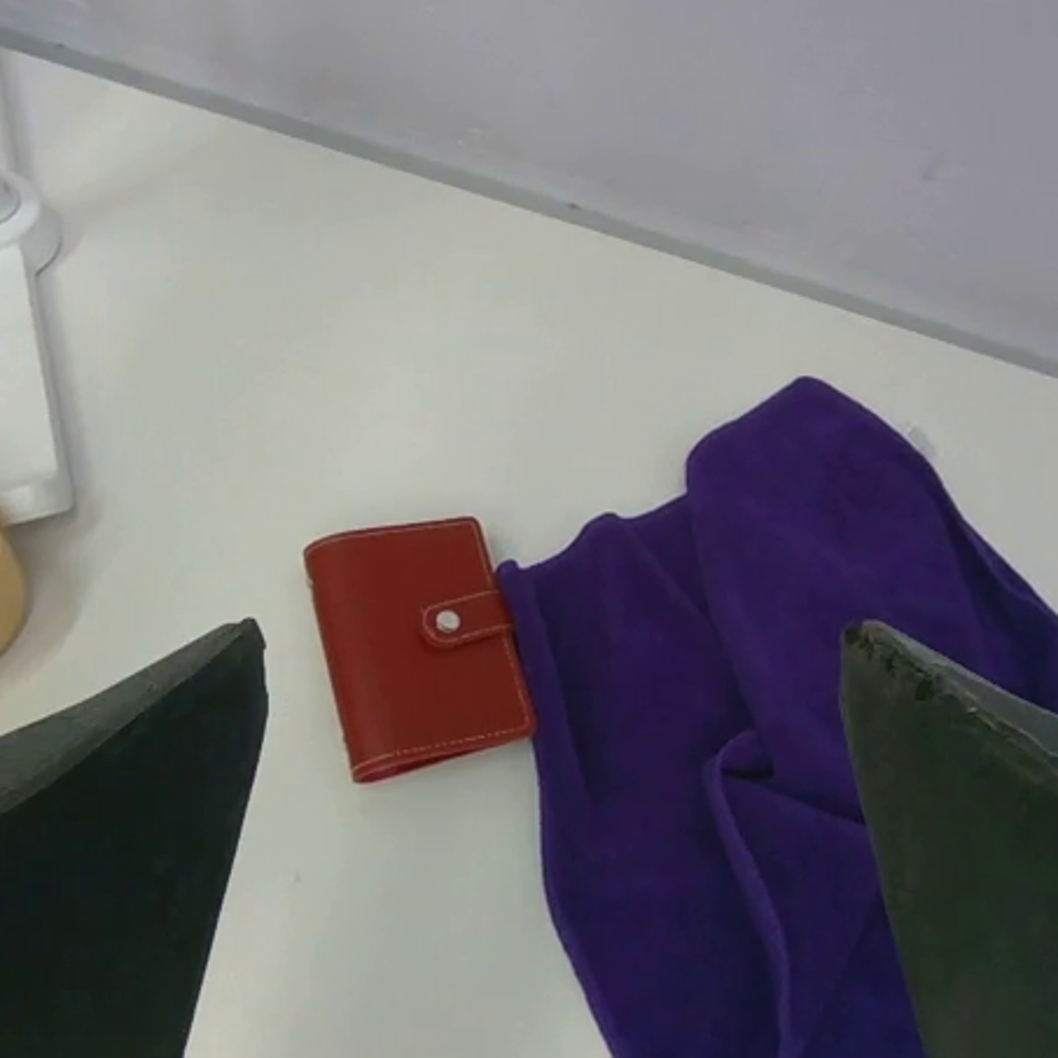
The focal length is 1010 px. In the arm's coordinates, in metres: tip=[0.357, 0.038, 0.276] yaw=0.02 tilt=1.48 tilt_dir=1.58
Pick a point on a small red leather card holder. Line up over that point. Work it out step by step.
Small red leather card holder: pixel (430, 697)
Where the gripper would land: (445, 971)
Gap right in the image ≈ -0.013 m
Gap up in the image ≈ 0.097 m
Image right, in the arm's axes = (cos(yaw), sin(yaw)) = (cos(0.02), sin(0.02)) = (1.000, 0.020)
Image up, in the arm's axes = (-sin(yaw), cos(yaw)) = (-0.020, 1.000)
Move = gap right · image right + gap up · image up = -0.013 · (1.000, 0.020) + 0.097 · (-0.020, 1.000) = (-0.015, 0.097) m
Goal = tip + move = (0.357, 0.038) + (-0.015, 0.097) = (0.342, 0.135) m
Distance to move = √((-0.015)² + 0.097²) = 0.098 m
Lined up before moving (within 0.02 m)? 0.098 ≥ 0.02, so no
